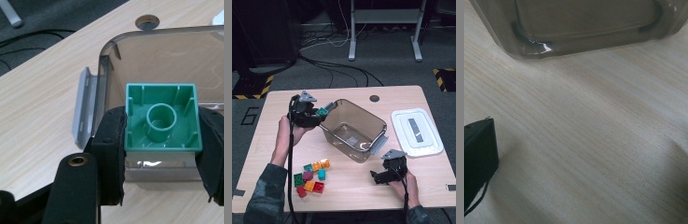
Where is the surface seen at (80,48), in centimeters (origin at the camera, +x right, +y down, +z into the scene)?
(-5.9, -12.1, 44.2)

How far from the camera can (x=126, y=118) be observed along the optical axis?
0.319 ft

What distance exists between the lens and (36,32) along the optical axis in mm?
1475

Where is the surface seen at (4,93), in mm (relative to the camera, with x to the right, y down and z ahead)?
(-183, -32, 415)

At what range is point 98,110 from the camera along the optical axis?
0.682ft

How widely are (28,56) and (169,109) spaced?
4.623ft

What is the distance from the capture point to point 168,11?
1.504ft

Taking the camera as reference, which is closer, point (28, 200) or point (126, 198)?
point (28, 200)

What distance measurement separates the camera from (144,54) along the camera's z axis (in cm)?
26.3

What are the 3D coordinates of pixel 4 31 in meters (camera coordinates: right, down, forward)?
(-0.677, -0.515, 1.532)

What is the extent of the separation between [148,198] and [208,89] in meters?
0.172

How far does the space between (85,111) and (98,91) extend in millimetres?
23

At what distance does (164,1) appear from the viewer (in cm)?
47.8

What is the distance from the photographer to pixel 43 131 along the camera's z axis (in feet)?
1.174

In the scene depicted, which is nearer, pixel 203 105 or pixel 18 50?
pixel 203 105

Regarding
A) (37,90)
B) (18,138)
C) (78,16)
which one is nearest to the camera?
(18,138)

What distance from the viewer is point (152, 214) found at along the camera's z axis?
0.267 m

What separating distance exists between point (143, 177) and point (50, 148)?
0.677 ft

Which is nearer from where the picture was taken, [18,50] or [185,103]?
[185,103]

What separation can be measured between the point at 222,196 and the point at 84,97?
177 mm

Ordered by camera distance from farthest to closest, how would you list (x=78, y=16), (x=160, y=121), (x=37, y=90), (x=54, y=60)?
(x=78, y=16)
(x=54, y=60)
(x=37, y=90)
(x=160, y=121)

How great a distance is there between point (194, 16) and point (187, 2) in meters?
0.050

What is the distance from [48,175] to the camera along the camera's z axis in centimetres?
32.0
